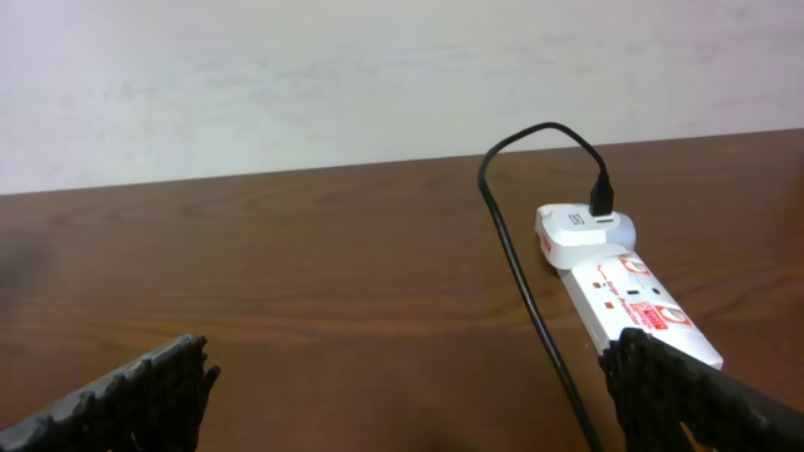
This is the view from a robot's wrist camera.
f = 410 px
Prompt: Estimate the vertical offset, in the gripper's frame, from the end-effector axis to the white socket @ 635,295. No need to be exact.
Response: down 10 cm

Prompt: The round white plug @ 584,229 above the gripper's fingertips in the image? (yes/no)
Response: yes

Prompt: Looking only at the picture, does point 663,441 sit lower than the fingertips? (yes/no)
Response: yes

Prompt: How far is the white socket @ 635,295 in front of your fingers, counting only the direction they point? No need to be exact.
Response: about 18 cm

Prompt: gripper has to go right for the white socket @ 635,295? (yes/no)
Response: yes

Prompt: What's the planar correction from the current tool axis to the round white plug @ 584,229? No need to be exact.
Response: right 15 cm; down 7 cm

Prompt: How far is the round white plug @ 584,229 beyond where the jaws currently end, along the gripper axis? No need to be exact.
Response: about 23 cm

